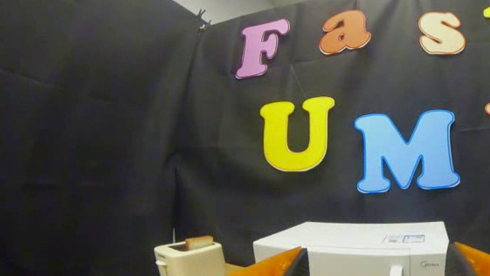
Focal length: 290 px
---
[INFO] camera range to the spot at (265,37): 129.2 cm
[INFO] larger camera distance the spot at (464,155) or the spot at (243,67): the spot at (243,67)
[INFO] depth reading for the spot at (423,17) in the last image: 87.9 cm
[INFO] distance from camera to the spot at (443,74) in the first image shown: 78.7 cm
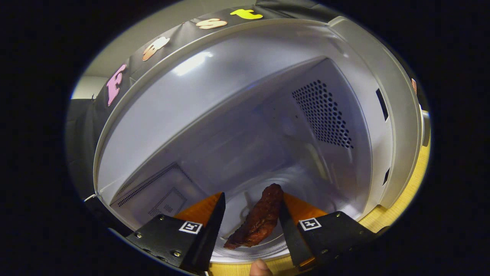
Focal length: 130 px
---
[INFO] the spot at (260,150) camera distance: 30.2 cm
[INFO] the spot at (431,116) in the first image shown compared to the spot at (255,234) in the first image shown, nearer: the spot at (431,116) in the first image shown
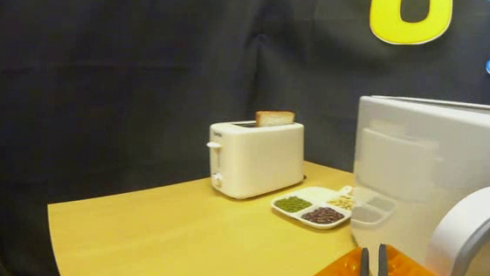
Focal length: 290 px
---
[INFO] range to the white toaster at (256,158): 59.5 cm
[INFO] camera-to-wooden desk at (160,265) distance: 37.3 cm
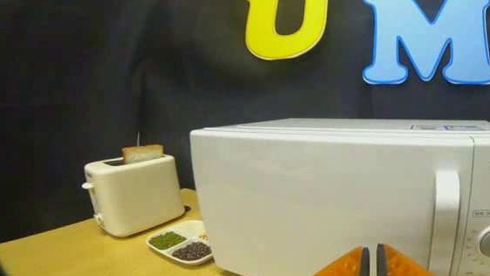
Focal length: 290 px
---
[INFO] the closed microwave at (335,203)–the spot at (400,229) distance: 7.1 cm
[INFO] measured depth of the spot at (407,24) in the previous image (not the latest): 67.6 cm
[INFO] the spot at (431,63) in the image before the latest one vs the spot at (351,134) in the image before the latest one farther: the spot at (351,134) in the image before the latest one
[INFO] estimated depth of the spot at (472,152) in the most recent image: 18.1 cm
